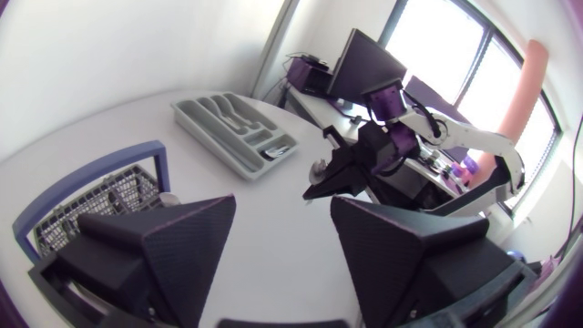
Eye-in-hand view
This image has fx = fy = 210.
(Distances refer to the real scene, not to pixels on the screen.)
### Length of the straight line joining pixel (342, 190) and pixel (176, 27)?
approx. 75.9 centimetres

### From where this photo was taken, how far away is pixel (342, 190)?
approx. 28.4 centimetres

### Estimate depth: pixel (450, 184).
approx. 123.0 centimetres

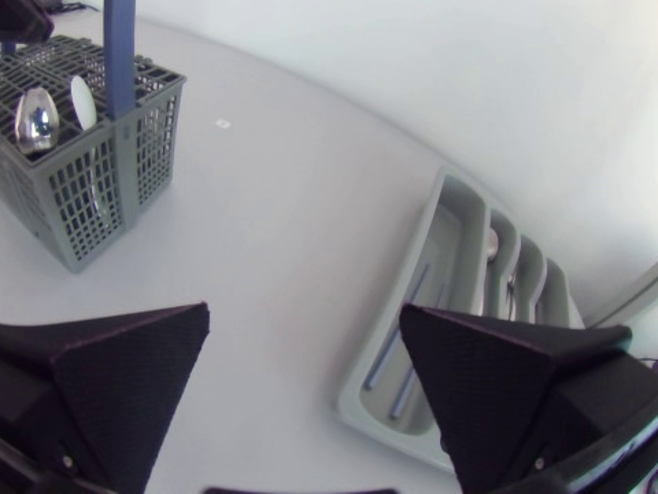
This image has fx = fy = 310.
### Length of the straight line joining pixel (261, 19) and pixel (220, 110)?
approx. 29.4 centimetres

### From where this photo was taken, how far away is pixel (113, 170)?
approx. 17.9 centimetres

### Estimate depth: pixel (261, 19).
approx. 50.4 centimetres

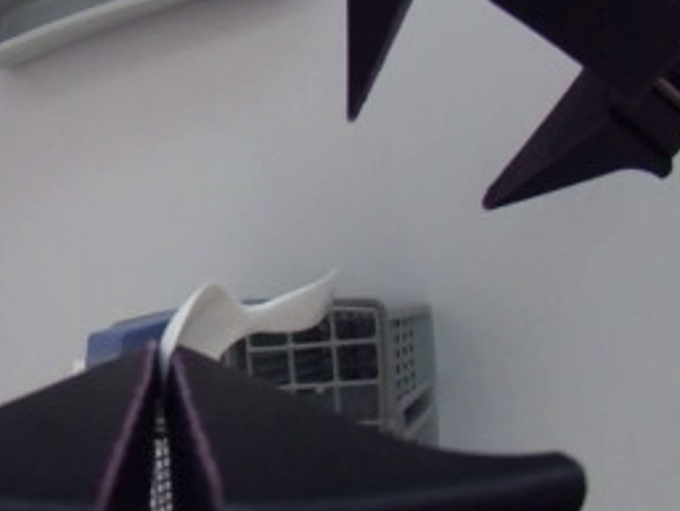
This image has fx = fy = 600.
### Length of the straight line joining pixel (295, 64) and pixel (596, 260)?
approx. 23.8 centimetres

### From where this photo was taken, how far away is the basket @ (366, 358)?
approx. 25.5 centimetres

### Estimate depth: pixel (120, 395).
approx. 7.3 centimetres

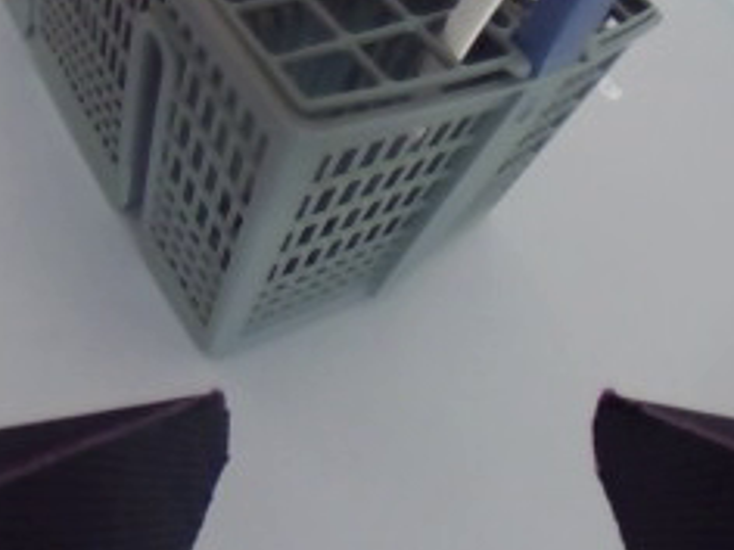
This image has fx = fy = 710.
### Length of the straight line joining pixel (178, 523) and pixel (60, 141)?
approx. 19.5 centimetres

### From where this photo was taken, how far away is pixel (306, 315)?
approx. 24.1 centimetres

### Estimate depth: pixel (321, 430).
approx. 22.7 centimetres

